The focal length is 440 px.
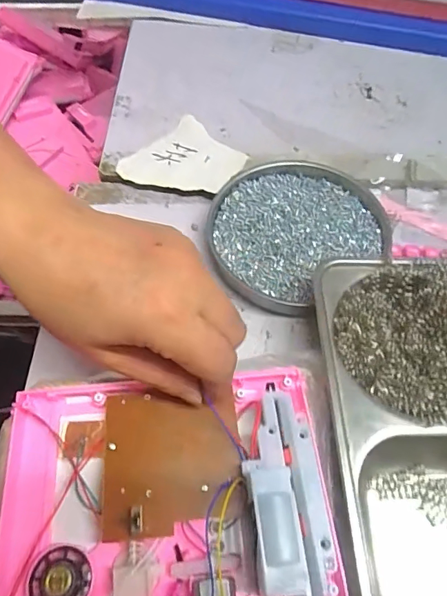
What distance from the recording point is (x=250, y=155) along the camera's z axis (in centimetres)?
40.0

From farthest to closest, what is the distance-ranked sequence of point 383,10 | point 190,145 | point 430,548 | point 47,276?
point 383,10
point 190,145
point 430,548
point 47,276

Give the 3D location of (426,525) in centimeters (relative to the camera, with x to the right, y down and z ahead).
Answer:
(11.5, 12.9, 25.5)

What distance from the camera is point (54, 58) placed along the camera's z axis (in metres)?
0.825

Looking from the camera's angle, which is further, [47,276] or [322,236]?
[322,236]

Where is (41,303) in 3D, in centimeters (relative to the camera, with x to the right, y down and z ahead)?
(-8.3, 0.2, 19.8)

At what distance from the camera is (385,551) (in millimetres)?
248

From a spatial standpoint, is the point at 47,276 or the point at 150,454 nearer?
the point at 47,276

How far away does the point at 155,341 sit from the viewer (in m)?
0.192

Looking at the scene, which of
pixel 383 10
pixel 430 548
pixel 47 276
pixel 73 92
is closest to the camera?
pixel 47 276

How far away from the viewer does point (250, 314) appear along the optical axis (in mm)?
325

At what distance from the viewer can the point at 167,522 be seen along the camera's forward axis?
22.0 cm

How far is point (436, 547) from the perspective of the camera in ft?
0.823

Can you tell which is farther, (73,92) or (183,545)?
(73,92)

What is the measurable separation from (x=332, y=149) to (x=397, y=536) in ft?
1.026

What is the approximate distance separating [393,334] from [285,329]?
3.00 inches

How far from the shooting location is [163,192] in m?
0.371

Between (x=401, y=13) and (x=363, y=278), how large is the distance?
1.247 feet

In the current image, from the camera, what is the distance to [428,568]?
246 mm

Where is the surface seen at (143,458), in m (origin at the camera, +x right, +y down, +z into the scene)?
(-0.043, 0.085, 0.235)

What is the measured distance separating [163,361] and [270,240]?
16.6 cm

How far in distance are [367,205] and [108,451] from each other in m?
0.268

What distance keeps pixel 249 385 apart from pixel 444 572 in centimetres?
14.5
